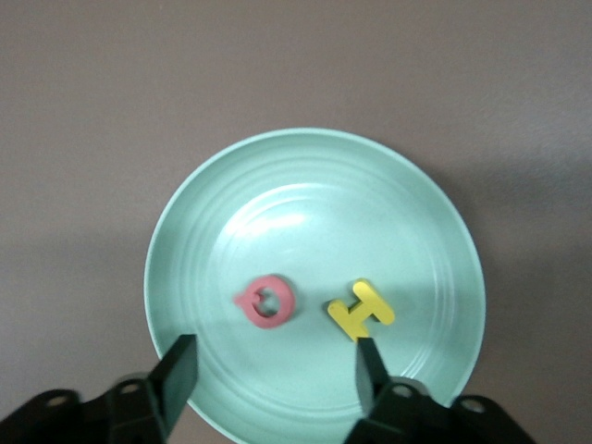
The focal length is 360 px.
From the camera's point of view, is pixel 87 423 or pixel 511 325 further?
pixel 511 325

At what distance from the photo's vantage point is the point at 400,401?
0.11 metres

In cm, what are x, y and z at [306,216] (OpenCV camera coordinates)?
(0.5, -0.6, 22.5)

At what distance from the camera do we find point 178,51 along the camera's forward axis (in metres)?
0.23

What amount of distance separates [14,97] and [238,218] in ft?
0.63

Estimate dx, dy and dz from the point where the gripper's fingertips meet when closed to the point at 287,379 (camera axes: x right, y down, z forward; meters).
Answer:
(0.003, 0.039, 0.072)

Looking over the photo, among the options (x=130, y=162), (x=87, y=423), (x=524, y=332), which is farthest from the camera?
(x=130, y=162)

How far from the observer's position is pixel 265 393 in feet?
0.78

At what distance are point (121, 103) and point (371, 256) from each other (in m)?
0.20

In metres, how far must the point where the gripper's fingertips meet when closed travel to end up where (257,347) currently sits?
0.08

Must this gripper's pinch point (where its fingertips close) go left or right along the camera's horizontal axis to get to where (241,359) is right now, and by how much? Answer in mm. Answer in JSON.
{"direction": "left", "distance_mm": 28}

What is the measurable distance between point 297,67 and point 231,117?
2.06 inches

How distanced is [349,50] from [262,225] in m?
0.12

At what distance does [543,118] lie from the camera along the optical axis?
0.659 feet

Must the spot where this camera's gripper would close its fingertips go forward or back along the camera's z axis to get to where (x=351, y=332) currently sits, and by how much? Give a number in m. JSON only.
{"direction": "forward", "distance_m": 0.053}

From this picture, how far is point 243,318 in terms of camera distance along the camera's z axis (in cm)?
23.9

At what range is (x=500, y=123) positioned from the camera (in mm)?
205

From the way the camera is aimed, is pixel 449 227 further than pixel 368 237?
No

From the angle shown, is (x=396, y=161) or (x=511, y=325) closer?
(x=396, y=161)

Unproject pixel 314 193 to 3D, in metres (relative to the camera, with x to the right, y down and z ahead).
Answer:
(0.010, -0.020, 0.222)

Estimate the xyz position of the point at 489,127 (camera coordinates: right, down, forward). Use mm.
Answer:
(111, -57, 206)

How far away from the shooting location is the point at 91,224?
0.849 ft

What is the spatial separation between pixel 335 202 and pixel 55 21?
0.767 ft

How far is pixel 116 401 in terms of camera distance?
0.10 m

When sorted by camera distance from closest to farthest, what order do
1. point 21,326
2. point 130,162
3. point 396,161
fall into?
point 396,161 → point 130,162 → point 21,326

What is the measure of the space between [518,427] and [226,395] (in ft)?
0.61

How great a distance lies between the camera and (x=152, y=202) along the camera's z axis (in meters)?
0.25
